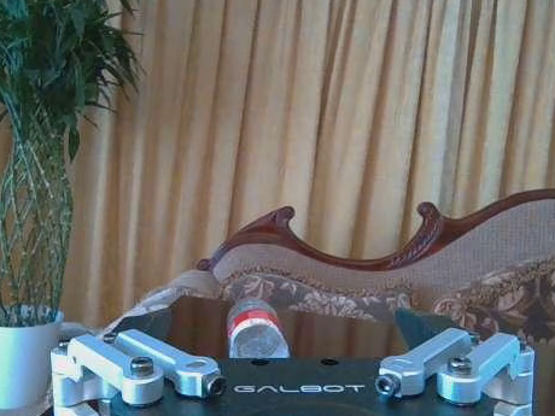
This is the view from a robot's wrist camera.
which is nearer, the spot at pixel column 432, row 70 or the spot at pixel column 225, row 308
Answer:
The spot at pixel column 225, row 308.
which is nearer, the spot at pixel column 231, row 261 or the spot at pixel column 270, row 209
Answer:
The spot at pixel column 231, row 261.
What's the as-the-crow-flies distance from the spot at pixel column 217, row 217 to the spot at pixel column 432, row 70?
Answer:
1.31 meters.
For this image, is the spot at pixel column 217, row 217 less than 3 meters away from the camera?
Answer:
Yes.
